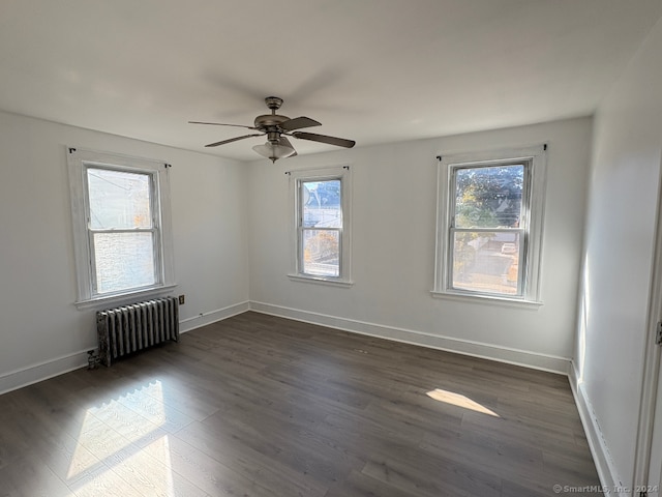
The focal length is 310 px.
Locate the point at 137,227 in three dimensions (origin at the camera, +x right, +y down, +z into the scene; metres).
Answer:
(-2.30, -0.25, 3.70)

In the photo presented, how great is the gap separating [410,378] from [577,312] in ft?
5.49

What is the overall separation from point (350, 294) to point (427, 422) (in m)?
2.08

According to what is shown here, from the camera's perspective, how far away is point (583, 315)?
8.55 ft

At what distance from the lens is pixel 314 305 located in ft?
15.0

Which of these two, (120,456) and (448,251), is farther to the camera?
(448,251)

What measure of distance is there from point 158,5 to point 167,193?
293cm

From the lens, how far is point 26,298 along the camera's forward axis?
9.41ft

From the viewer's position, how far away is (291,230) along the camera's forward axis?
15.3 feet

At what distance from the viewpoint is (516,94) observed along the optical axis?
90.4 inches

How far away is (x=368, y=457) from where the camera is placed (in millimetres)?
1997

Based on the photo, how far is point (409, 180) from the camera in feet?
12.1

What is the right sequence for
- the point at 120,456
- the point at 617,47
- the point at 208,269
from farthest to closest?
the point at 208,269 → the point at 120,456 → the point at 617,47

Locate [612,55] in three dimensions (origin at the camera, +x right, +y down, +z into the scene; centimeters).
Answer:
(157, -107, 174)

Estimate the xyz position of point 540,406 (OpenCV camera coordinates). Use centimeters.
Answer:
(170, 128, 253)

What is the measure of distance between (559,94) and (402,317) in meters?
2.66

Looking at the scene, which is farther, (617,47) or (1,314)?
(1,314)

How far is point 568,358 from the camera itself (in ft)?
9.97

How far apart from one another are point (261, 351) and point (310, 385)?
3.16 feet

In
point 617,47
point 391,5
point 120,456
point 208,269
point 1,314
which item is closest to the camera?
point 391,5

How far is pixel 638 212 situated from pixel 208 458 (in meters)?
2.78

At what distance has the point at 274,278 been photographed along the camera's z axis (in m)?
4.90
